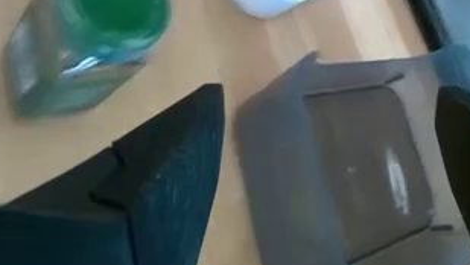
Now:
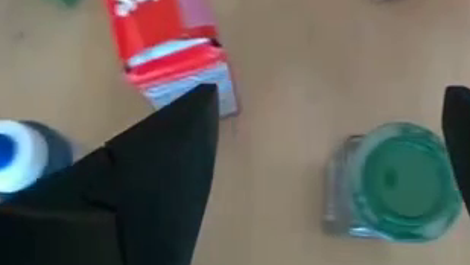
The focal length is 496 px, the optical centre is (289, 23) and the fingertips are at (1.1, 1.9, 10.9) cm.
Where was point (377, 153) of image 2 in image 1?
out of view
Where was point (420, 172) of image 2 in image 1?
out of view
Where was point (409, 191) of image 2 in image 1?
[125, 7]
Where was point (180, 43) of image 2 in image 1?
out of view
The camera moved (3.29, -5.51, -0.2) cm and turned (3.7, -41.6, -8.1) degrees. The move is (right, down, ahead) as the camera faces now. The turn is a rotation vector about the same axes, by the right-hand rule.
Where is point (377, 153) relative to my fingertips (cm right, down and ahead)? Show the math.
Same point in image 1: out of view, so can't triangulate
Depth by eye ≈ 19.2 cm
Right of the camera = (x - centre x) × depth / focal length = (377 - 289) × 19.2 / 496 = 3.4 cm
Down from the camera = (y - centre y) × depth / focal length = (153 - 23) × 19.2 / 496 = 5.0 cm
From the fingertips = (right, down, depth) - fingertips = (3.4, 5.0, 19.2) - (1.1, 1.9, 10.9) = (2.3, 3.1, 8.3) cm
Between the fingers? no
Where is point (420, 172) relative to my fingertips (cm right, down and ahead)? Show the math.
Same point in image 1: out of view, so can't triangulate
Depth by eye ≈ 18.8 cm
Right of the camera = (x - centre x) × depth / focal length = (420 - 289) × 18.8 / 496 = 5.0 cm
Down from the camera = (y - centre y) × depth / focal length = (172 - 23) × 18.8 / 496 = 5.6 cm
From the fingertips = (right, down, depth) - fingertips = (5.0, 5.6, 18.8) - (1.1, 1.9, 10.9) = (3.9, 3.7, 7.9) cm
Between the fingers? no
